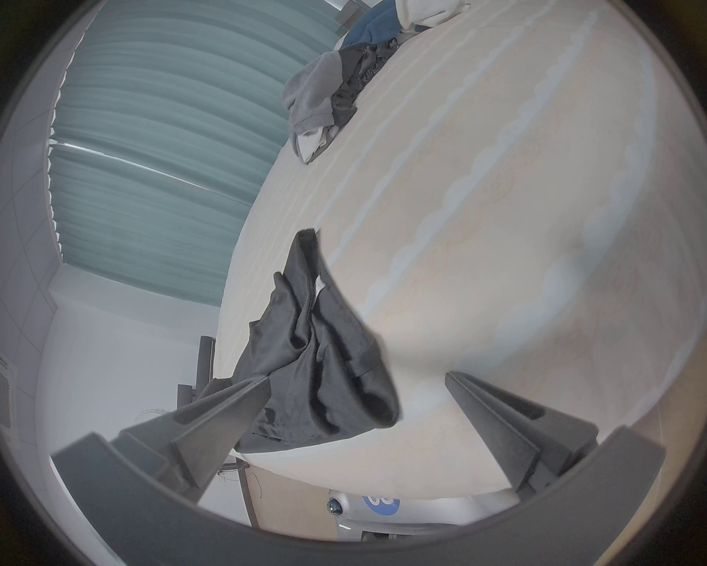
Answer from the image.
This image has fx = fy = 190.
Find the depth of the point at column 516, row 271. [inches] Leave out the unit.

2.8

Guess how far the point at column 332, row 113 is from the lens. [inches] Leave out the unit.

10.3

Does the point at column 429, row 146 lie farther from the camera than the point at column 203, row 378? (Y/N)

N

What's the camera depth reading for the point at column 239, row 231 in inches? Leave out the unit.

65.7

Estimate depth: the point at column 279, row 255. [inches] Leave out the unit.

13.4

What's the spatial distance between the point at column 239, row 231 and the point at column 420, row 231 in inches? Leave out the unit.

78.3

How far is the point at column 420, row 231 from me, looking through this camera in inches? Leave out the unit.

4.7

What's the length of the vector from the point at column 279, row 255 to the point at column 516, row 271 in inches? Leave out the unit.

13.6

